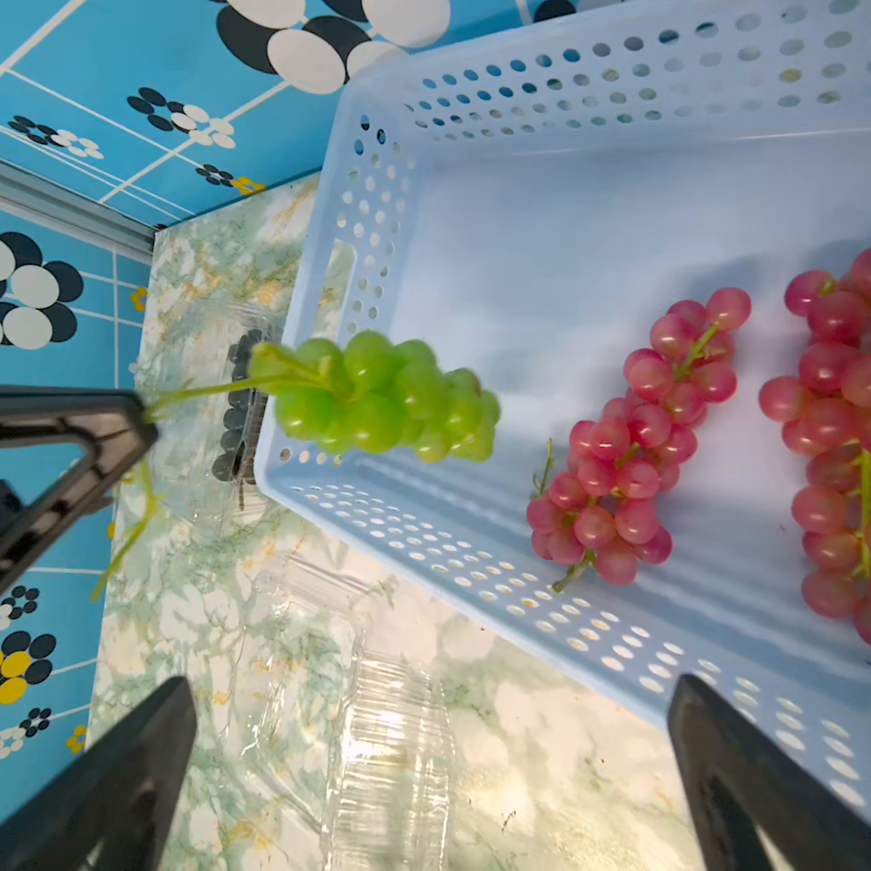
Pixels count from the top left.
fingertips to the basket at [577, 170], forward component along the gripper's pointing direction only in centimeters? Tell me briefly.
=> 26.1 cm more.
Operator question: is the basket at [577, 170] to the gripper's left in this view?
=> No
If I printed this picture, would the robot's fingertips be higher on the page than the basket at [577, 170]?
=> No.
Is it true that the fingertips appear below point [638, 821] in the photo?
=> No.
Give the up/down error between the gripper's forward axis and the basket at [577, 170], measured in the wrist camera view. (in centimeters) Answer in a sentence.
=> It's 8.6 cm up.
